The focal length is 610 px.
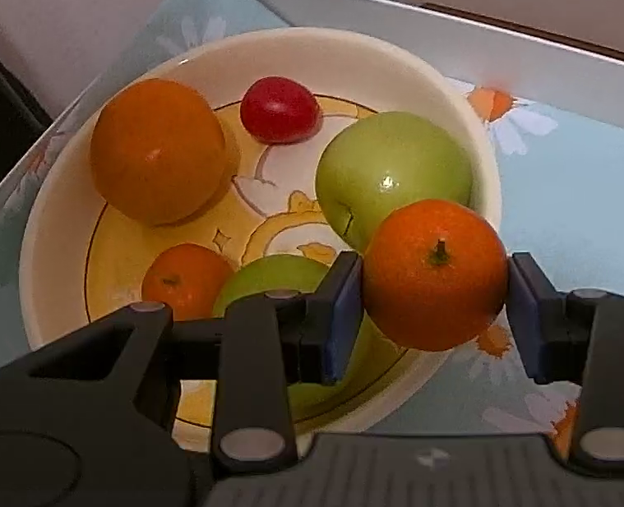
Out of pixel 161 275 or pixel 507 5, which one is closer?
pixel 161 275

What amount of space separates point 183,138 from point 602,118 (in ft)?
0.591

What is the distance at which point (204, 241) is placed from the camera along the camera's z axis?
26.5cm

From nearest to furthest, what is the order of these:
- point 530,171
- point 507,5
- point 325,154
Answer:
point 325,154, point 530,171, point 507,5

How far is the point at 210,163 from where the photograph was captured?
0.252m

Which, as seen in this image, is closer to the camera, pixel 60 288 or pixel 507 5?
pixel 60 288

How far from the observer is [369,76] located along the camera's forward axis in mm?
267

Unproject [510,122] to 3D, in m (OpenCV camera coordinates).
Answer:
(0.089, -0.058, 0.260)

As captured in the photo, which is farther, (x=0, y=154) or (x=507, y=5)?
(x=507, y=5)

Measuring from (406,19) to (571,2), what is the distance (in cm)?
111.3

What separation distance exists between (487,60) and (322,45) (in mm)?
77

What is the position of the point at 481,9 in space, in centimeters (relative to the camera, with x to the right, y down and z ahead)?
(39.3, -57.2, 132.6)

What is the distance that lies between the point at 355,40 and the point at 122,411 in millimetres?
230

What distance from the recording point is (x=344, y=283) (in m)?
0.125

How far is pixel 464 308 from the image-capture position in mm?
127

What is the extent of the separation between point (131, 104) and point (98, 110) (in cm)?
4.8

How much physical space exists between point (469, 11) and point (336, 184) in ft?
4.336

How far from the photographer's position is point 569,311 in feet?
0.331

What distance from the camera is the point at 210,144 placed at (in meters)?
0.250

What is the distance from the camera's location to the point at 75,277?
263 mm

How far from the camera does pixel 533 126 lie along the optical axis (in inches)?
10.07

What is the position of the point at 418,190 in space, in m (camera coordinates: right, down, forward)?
(0.035, -0.021, 0.201)

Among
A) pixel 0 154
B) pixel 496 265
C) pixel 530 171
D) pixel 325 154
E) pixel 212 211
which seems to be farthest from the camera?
pixel 0 154
